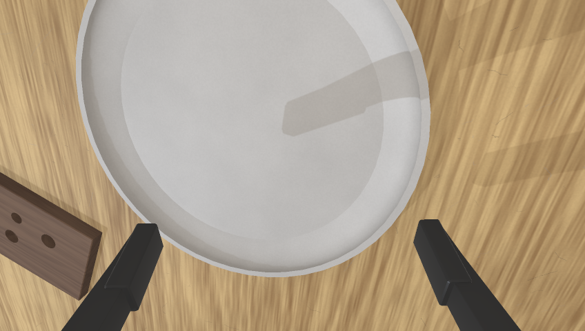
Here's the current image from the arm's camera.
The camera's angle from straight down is 28°.
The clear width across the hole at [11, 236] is 1 centimeter.
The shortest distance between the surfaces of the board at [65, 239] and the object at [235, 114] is 5 centimeters.
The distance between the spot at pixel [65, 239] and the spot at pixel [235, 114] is 15 centimeters.
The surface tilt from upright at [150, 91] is 90°.
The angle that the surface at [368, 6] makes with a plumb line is 63°.
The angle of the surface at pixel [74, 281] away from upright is 90°.
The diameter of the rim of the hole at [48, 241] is 1 centimeter.
